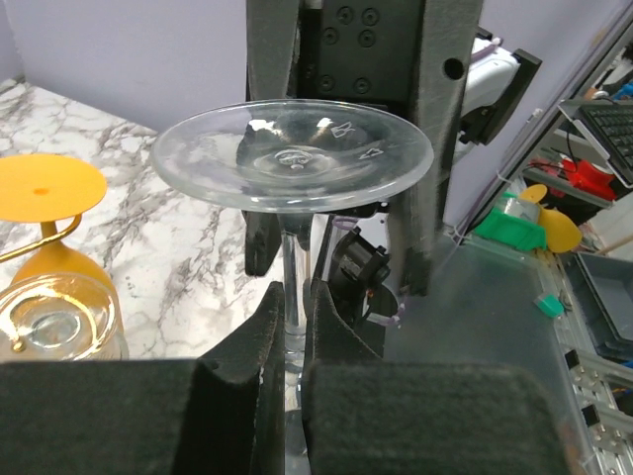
Prompt: Please identify which of point column 571, row 310 and point column 253, row 291 is nearest the camera. Reply in plain English.
Response: That's point column 253, row 291.

Prompt: the depth at point column 464, row 348, in mm? Reply in plain English.
Response: I'd estimate 689 millimetres.

Prompt: How far back from the lens is point column 163, row 89, in mm? Reply in plain English.
Response: Point column 163, row 89 sits about 812 millimetres away.

